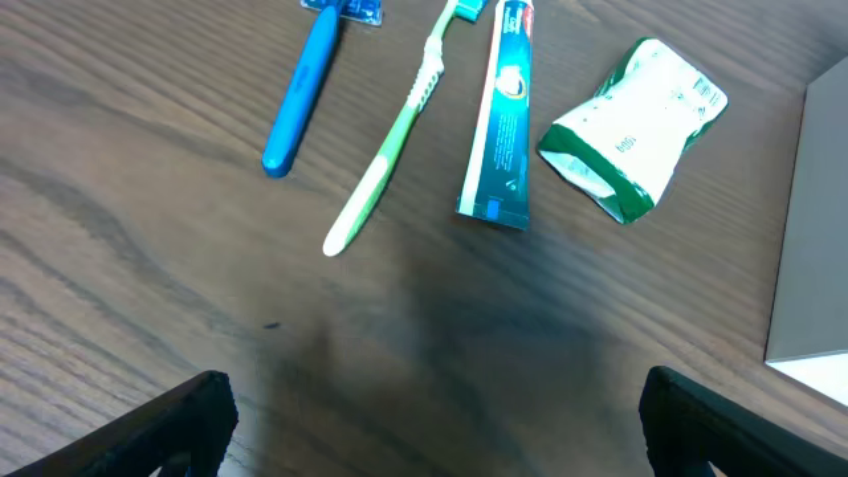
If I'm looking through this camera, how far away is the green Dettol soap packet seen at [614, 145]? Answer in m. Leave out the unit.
0.183
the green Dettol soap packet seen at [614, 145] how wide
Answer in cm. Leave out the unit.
4.7
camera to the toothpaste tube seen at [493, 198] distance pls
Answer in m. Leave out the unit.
0.191
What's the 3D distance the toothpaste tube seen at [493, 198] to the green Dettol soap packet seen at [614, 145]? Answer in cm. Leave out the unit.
5.6
